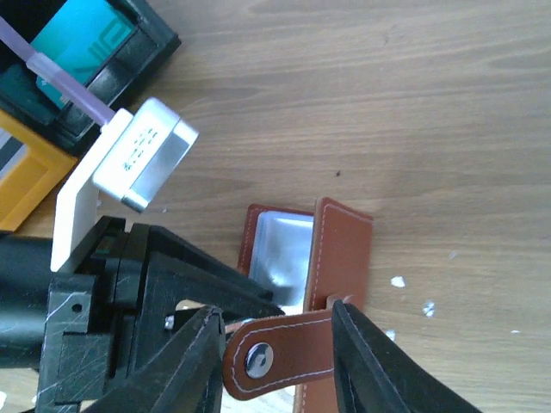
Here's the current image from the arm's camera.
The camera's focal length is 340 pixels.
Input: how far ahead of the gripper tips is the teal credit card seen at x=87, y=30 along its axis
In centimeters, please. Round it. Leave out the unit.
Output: 23
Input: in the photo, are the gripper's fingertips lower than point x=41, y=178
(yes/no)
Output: yes
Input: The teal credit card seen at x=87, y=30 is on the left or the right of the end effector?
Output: left
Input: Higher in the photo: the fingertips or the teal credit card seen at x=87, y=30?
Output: the teal credit card seen at x=87, y=30
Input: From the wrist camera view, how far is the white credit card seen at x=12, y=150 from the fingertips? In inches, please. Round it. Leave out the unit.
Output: 12
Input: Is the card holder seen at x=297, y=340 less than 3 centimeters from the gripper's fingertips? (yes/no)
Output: yes
